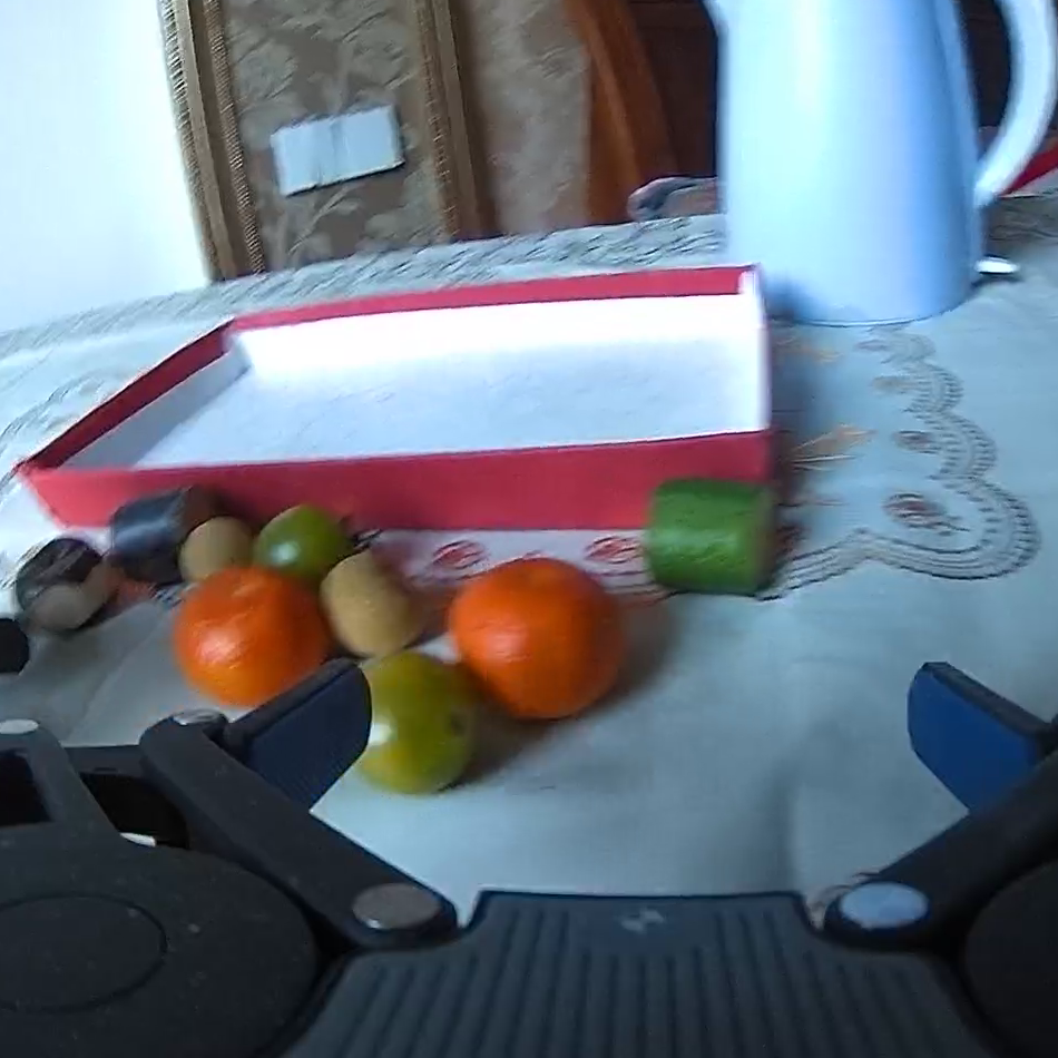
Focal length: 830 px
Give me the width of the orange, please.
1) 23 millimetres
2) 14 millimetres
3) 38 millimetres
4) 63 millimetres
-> 3
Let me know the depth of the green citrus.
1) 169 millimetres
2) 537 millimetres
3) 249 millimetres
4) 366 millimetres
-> 1
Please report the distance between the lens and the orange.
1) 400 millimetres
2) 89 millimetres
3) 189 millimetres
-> 3
